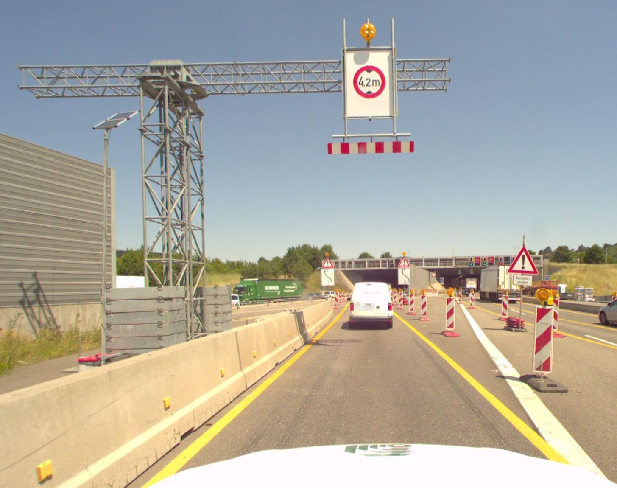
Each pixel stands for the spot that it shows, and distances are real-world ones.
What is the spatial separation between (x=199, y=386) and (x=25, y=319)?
10.4 meters

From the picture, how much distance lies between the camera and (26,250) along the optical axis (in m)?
13.1

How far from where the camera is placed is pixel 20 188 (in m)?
13.2

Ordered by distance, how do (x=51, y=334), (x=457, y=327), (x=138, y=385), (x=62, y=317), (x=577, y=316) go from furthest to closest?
(x=577, y=316), (x=457, y=327), (x=62, y=317), (x=51, y=334), (x=138, y=385)

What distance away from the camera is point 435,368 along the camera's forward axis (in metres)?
7.41

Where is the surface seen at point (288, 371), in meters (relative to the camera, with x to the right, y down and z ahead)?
(-0.33, 2.37, 7.67)

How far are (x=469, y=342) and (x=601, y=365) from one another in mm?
3824

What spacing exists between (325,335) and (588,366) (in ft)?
26.9

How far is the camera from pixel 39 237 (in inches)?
530

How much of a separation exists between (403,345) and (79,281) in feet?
34.7

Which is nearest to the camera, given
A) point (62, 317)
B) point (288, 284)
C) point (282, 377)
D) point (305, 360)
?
point (282, 377)

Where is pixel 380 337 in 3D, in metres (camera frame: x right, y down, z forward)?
(2.36, 2.96, 12.77)

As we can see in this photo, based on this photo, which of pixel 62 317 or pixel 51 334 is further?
pixel 62 317

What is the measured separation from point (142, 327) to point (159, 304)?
21.0 inches

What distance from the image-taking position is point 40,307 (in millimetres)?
13252

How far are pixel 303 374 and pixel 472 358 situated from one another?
3815 millimetres

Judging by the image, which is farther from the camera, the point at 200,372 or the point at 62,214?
the point at 62,214

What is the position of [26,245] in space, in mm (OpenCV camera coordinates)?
(-7765, 139, 13100)

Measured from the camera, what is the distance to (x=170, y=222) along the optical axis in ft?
31.5

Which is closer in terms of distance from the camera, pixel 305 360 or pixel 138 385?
pixel 138 385

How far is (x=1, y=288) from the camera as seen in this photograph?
489 inches

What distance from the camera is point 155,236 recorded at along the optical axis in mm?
10064

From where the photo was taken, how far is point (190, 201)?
34.5 ft
